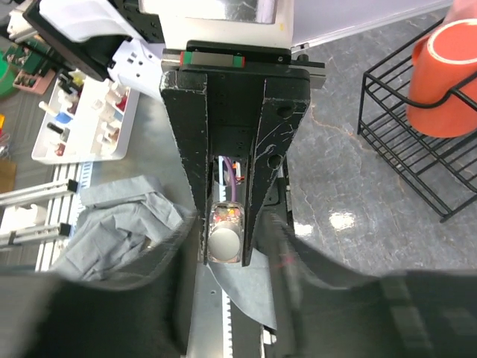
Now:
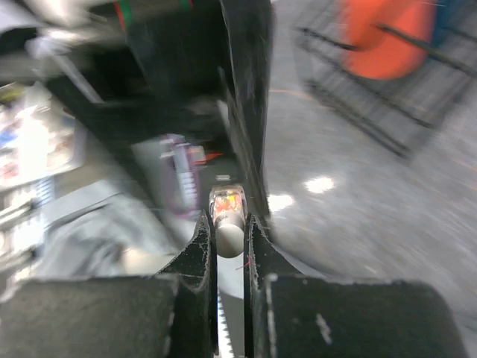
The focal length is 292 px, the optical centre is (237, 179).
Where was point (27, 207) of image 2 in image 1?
[65, 186]
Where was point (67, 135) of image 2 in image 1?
[115, 128]
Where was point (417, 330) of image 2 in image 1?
on the gripper
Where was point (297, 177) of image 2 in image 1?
[327, 212]
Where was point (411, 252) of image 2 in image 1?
hidden
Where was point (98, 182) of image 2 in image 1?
[140, 177]
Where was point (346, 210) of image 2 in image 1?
[374, 256]
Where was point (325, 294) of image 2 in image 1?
on the gripper
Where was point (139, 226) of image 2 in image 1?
[168, 227]
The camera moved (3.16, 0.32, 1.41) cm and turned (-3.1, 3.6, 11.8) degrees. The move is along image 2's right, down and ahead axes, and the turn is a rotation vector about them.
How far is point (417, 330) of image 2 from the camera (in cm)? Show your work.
Same point in image 1: it moves with the camera, so can't triangulate
Depth ≈ 3.1 cm
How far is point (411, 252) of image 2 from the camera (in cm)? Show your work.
Same point in image 1: hidden, so can't triangulate
Depth ≈ 41.2 cm
